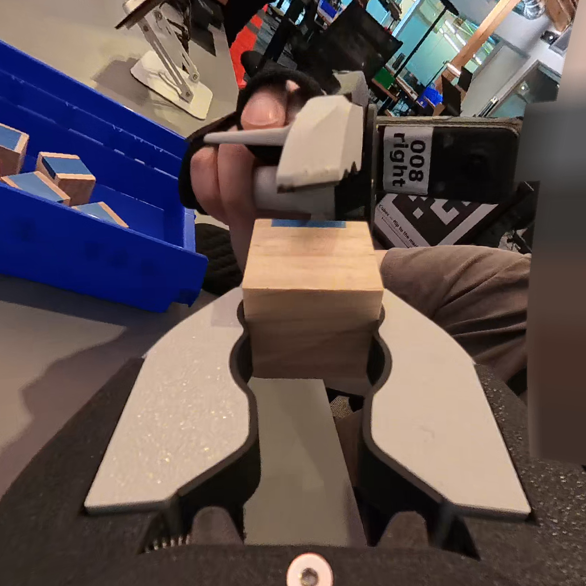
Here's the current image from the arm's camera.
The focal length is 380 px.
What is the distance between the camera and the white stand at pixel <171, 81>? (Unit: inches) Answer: 36.3 in
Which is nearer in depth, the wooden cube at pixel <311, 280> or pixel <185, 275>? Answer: the wooden cube at pixel <311, 280>
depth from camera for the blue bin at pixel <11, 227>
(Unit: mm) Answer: 303 mm
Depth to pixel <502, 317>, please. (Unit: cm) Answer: 37.7 cm
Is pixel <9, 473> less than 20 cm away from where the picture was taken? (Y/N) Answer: N
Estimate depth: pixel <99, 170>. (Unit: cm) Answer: 48.1 cm
